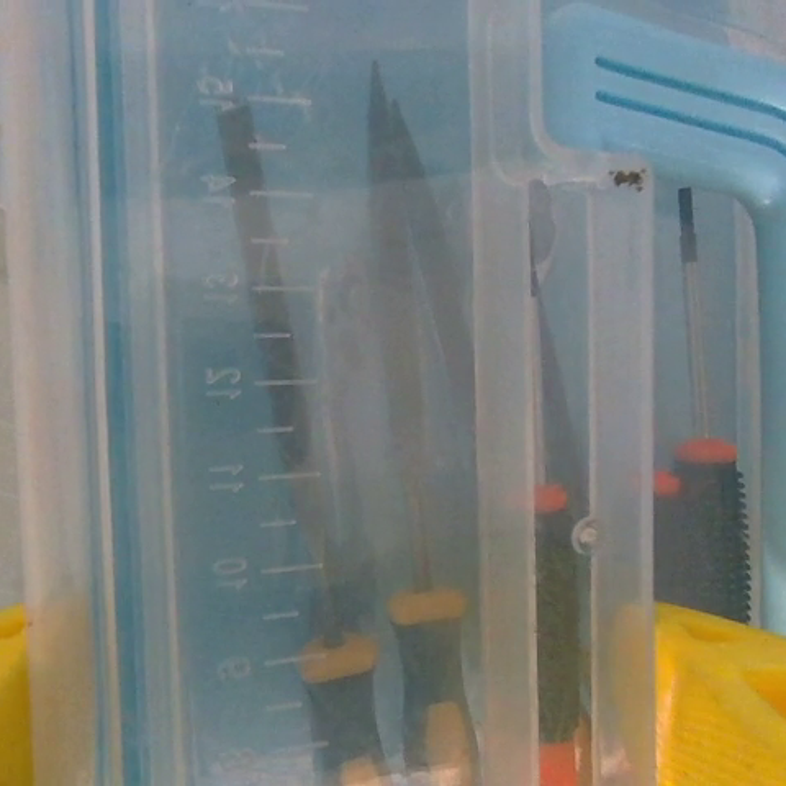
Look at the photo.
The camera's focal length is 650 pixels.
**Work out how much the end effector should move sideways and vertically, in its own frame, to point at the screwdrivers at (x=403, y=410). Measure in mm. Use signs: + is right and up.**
[8, 28]

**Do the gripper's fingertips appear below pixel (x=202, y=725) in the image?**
No.

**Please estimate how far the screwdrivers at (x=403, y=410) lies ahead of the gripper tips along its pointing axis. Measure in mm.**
18

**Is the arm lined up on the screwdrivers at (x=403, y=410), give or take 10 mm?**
No.

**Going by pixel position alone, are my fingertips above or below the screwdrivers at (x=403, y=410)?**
Below.

